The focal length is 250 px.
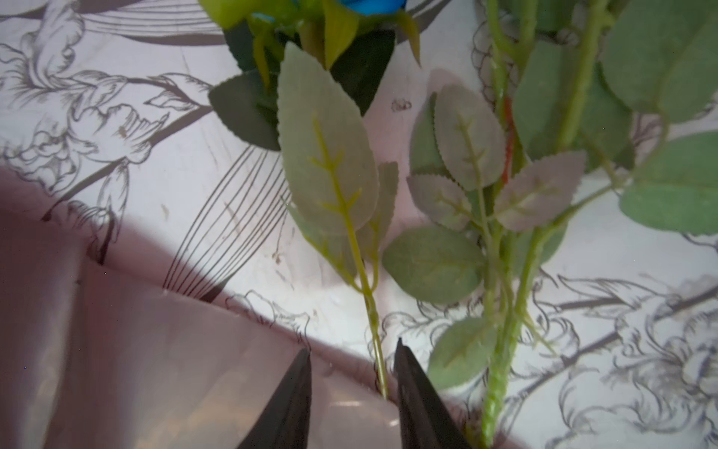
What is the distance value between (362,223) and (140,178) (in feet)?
0.377

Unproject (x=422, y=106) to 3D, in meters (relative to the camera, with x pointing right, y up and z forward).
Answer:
(0.030, 0.044, 0.107)

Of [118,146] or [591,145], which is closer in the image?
[591,145]

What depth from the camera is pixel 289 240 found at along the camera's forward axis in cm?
12.0

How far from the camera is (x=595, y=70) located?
0.077 m

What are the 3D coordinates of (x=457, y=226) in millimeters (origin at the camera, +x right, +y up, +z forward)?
(43, -3, 104)

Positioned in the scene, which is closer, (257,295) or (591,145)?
(591,145)

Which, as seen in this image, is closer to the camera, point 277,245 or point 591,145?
point 591,145

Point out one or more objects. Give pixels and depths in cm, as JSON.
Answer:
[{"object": "thin green leaf stalk", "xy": [374, 322], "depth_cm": 11.4}]

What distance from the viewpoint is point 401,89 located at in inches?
4.21

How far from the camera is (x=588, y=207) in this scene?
0.344ft

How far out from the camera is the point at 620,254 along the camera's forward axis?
0.106 m

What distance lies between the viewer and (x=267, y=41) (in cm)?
8.7

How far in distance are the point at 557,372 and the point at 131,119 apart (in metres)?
0.227

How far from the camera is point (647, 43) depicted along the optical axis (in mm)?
72

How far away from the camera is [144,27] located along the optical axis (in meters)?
0.116

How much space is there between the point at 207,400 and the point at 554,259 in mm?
180

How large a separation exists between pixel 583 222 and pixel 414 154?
7.5cm
